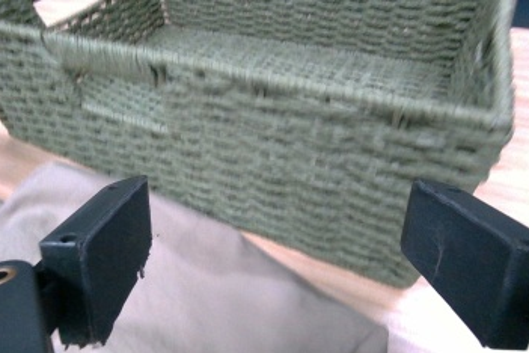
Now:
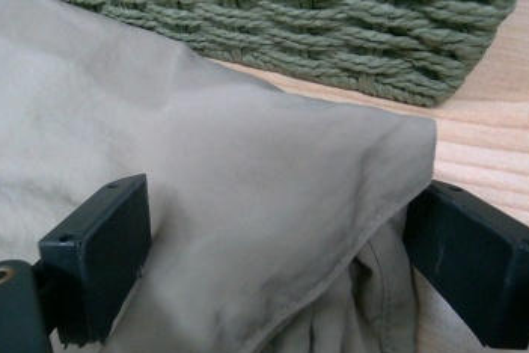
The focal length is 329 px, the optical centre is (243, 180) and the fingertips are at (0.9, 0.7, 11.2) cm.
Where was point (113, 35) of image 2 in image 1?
[191, 220]
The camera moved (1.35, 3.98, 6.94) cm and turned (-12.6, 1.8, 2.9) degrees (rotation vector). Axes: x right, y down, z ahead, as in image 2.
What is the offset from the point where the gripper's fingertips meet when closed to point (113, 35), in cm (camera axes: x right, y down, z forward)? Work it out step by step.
Match in image 1: (191, 220)
Lens distortion: small
Corrected for the turn = (191, 220) rotated by (12.6, -1.8, -2.9) degrees = (181, 150)
Parallax in y = 150 - 35 = 115 px
Pixels from centre = 150 - 180 = -30 px
Depth = (focal length · move down - pixels from centre · move ahead) / parallax = (329 · 3.98 - (-30) · 6.94) / 115 = (1309.42 - (-208.2)) / 115 = 1517.62 / 115 = 13.2 cm
Right of the camera = (x - centre x) · depth / focal length = (113 - 243) · 13.2 / 329 = -5.2 cm
Down from the camera = (y - centre y) · depth / focal length = (35 - 180) · 13.2 / 329 = -5.8 cm
From the fingertips = (right, down, depth) - fingertips = (-5.2, -5.8, 13.2) - (0.9, 0.7, 11.2) = (-6.1, -6.5, 2.0) cm
Between the fingers? no
